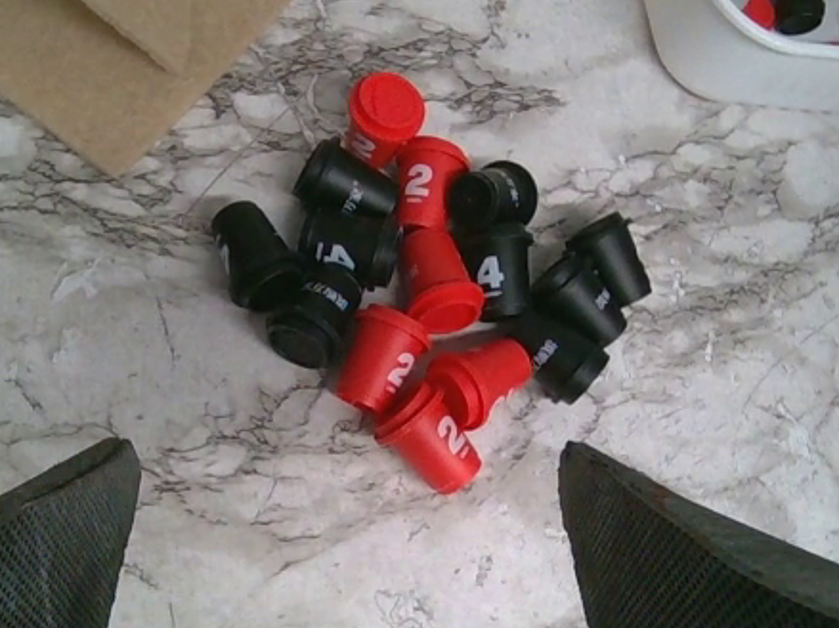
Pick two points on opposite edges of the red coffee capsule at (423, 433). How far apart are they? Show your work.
Real size ≈ 4.3 cm
Endpoints: (399, 406), (467, 481)
Size in pixels = √((467 - 399)² + (481 - 406)²) = 101 px
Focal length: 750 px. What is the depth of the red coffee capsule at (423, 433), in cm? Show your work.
Distance from the camera = focal length · real size / size in pixels = 750 · 4.3 / 101 = 31.9 cm
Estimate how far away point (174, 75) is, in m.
0.353
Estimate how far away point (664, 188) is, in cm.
41.4
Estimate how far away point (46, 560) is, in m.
0.108
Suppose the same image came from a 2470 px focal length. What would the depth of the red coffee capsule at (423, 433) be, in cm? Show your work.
Distance from the camera = focal length · real size / size in pixels = 2470 · 4.3 / 101 = 105.2 cm
